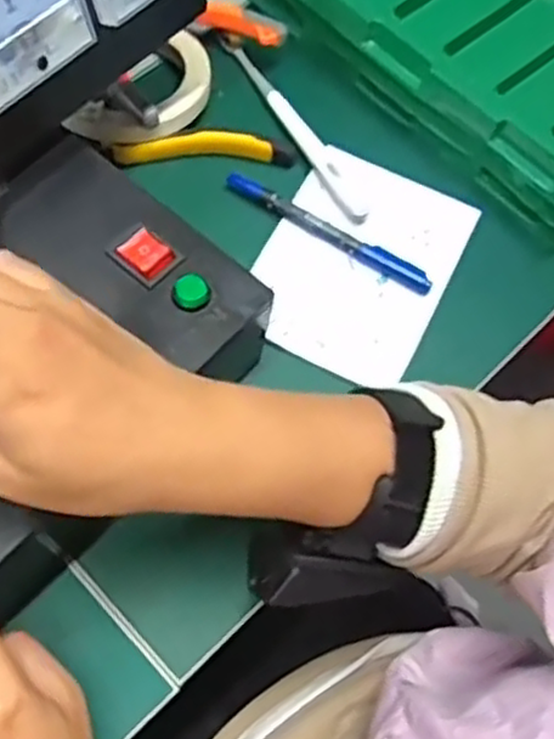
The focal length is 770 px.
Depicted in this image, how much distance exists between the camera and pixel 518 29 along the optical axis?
1.882ft

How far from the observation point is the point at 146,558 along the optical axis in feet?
1.246

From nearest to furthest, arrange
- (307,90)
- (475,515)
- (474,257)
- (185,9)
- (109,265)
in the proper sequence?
(475,515), (109,265), (185,9), (474,257), (307,90)

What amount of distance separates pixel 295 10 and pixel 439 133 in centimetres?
13.4

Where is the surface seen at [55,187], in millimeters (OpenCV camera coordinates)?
(-111, -90, 379)

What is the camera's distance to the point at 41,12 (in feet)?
1.120

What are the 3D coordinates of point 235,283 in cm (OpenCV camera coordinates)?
(-2.1, -4.0, 36.7)

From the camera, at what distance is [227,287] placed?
1.196 ft

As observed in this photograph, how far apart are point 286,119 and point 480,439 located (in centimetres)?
27.1

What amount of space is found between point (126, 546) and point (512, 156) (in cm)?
31.7

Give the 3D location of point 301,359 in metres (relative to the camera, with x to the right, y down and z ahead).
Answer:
(0.013, -0.005, 0.436)

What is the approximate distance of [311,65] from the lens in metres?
0.548

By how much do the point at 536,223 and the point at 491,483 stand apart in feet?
0.736

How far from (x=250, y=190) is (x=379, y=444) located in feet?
0.720

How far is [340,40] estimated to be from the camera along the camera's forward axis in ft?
1.715

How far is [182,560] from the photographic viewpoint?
1.253ft

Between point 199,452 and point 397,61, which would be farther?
point 397,61

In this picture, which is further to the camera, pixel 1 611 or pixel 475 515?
pixel 1 611

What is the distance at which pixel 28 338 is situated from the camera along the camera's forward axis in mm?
241

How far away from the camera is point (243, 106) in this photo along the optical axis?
0.517m

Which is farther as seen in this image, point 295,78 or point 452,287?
point 295,78

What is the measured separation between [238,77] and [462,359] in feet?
0.791

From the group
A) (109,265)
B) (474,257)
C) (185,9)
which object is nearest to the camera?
(109,265)
